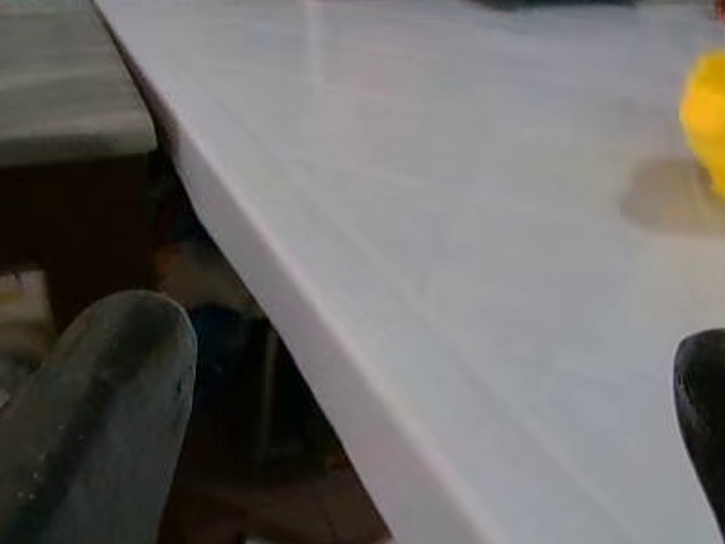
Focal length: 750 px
What's the camera depth reading for pixel <541, 299>?
A. 0.264 metres
B. 0.996 metres
C. 0.513 metres
=> A
Estimate the camera's range to pixel <356, 189>.
A. 0.172 metres
B. 1.256 metres
C. 0.333 metres
D. 0.647 metres
=> C
From the camera, how far is pixel <384, 369>?
A. 0.080 metres
B. 0.367 metres
C. 0.132 metres
D. 0.221 metres
=> D
